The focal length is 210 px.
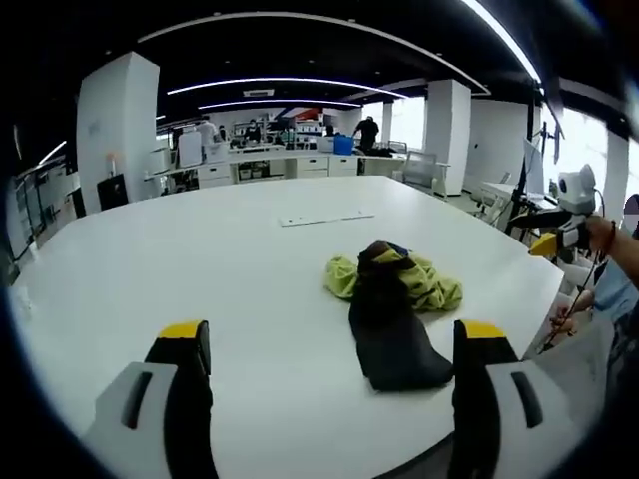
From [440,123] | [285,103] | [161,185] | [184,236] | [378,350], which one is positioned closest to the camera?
[378,350]

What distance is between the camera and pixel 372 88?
451.2 cm

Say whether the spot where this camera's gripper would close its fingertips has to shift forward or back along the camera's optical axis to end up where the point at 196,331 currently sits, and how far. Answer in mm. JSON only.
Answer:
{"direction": "back", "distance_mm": 49}

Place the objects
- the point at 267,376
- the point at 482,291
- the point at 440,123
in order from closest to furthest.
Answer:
the point at 267,376, the point at 482,291, the point at 440,123

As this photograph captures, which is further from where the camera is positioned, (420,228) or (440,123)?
(440,123)

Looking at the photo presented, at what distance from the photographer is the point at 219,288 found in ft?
1.116

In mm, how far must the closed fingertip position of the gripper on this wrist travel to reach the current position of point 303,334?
170

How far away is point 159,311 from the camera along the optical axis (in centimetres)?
26.1

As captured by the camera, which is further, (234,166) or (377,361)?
(234,166)

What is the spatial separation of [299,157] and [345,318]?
2.316 m

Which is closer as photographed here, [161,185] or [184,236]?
[184,236]

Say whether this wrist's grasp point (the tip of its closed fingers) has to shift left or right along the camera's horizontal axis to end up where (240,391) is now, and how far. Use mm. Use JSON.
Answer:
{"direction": "left", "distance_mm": 100}

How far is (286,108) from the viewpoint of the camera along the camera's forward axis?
17.893 ft

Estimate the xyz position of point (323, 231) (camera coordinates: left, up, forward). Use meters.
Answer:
(0.014, 0.012, 0.574)

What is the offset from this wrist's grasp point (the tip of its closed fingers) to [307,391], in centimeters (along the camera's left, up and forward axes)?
(2.2, -12.6, 6.5)

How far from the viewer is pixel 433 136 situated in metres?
3.813

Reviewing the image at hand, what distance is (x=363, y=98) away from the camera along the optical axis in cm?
565.2

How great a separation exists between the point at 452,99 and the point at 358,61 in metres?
2.064

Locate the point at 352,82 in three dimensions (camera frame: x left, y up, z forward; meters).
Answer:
(-0.612, 3.914, 4.344)

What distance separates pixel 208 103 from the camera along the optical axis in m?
4.358

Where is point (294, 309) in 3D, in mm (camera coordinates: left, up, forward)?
(54, -115, 310)

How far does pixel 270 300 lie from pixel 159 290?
9.47 inches

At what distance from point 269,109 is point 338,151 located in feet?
13.981

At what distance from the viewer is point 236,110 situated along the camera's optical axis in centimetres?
502.7

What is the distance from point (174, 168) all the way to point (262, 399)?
2.624 m

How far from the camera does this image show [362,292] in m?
0.294

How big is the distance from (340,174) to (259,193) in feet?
5.999
